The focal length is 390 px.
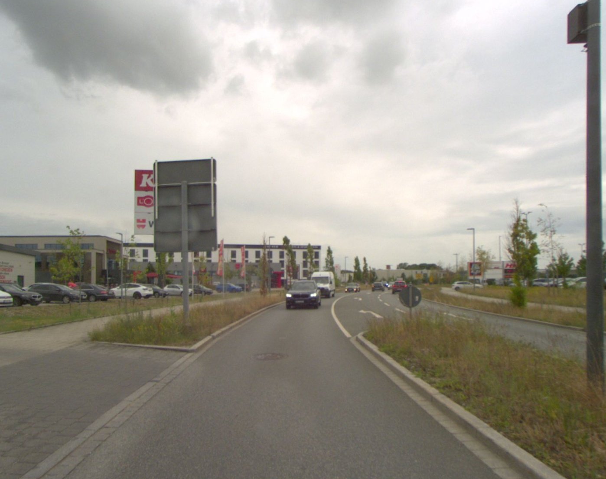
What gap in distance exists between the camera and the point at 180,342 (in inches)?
390

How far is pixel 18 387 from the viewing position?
569cm

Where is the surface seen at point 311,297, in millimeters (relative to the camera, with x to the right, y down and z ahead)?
(405, 3449, 22819)

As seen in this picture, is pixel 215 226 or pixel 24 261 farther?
pixel 24 261

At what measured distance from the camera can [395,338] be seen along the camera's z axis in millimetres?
8926

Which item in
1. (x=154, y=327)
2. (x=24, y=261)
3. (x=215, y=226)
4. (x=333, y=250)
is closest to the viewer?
(x=154, y=327)

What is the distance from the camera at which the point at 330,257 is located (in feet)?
204

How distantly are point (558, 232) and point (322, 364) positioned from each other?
2829 cm

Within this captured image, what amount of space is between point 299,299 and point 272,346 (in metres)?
13.1

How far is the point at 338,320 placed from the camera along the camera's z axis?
1593 centimetres

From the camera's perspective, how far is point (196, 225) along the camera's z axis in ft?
48.9

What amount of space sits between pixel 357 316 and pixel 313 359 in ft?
34.6

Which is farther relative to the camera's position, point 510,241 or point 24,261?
point 24,261

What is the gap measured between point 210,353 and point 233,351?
59cm

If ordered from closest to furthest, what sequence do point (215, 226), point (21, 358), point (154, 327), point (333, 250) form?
point (21, 358)
point (154, 327)
point (215, 226)
point (333, 250)

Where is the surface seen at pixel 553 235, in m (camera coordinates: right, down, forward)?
(17.60, -0.08, 29.74)

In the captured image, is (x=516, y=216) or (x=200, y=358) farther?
(x=516, y=216)

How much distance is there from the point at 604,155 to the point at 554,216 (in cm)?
2920

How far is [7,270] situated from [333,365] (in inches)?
2096

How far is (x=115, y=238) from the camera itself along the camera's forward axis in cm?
7026

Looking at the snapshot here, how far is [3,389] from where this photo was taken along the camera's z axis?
5545 millimetres

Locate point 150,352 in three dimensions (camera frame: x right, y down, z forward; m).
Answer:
(-3.50, 2.57, 8.52)

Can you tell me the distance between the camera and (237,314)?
53.0ft
